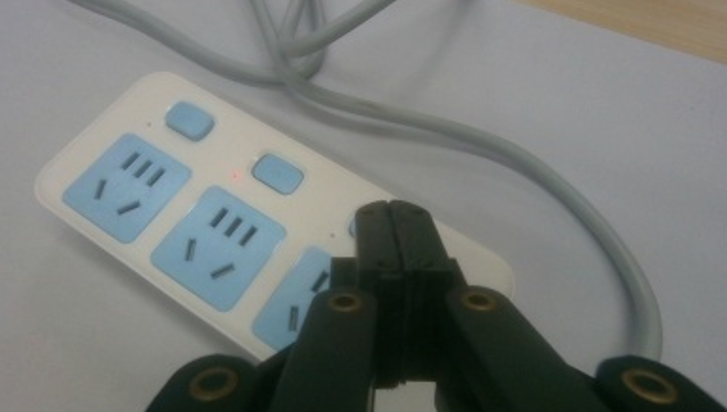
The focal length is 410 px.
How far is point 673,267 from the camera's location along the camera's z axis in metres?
0.176

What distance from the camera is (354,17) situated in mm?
164

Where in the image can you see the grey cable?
[482,142]

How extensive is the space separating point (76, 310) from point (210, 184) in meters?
0.074

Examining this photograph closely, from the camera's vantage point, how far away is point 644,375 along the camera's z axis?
0.057 metres

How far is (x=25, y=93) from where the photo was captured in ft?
0.634

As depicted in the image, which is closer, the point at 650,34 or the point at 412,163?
the point at 412,163

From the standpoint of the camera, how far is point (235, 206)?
143 mm

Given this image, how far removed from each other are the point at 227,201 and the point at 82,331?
76 mm

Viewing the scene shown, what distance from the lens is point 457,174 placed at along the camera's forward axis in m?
0.189

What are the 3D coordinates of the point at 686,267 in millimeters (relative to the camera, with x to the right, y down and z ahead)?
(137, 26, 177)

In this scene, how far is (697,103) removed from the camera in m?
0.215

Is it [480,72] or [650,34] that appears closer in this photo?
[480,72]

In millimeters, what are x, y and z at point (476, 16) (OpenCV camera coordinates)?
(64, -107, 232)

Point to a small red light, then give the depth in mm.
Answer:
(236, 176), 148 mm

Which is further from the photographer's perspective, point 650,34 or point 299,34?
point 650,34

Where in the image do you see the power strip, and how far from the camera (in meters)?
(189, 216), 0.141 meters

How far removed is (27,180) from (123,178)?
68mm

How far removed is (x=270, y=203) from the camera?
0.475 ft

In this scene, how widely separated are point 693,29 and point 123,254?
347 millimetres
